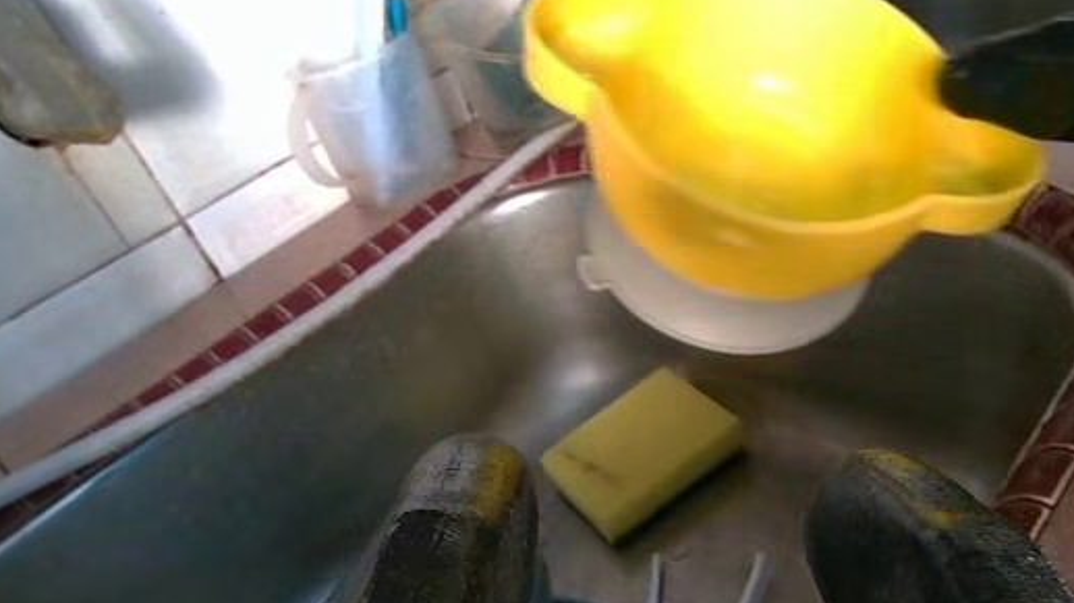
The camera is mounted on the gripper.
[request] For this image, determine the depth of the yellow sponge.
(A) 96.2 cm
(B) 46.6 cm
(C) 198.5 cm
[reply] B
[request] From where this photo was taken, how far away is the yellow bowl?
(A) 43.3 cm
(B) 25.6 cm
[reply] B
[request] How much is the width of the yellow sponge?
(A) 19.0 cm
(B) 9.5 cm
[reply] B
